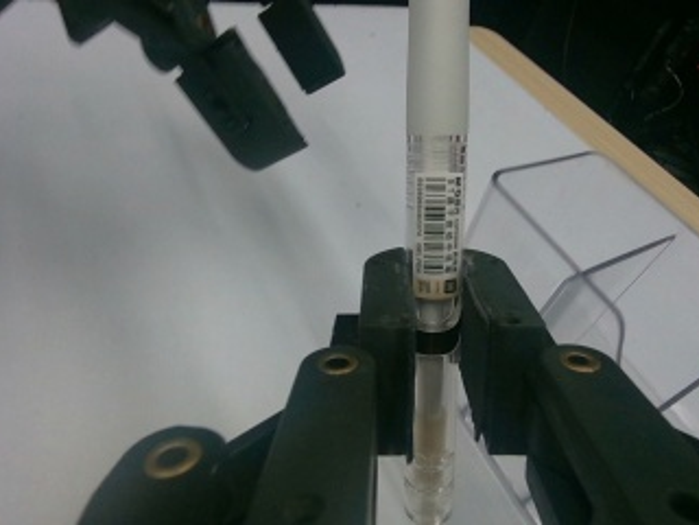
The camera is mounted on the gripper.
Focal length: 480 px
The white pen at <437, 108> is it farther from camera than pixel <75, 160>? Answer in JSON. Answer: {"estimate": false}
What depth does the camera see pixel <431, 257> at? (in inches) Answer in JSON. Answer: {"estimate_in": 3.6}
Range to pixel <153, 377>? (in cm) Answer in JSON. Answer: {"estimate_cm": 19.5}
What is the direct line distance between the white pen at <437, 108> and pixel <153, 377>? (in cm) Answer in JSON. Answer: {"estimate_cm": 16.3}
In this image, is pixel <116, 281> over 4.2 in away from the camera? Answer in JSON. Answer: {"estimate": true}
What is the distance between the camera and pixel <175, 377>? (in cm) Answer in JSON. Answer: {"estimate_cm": 19.7}
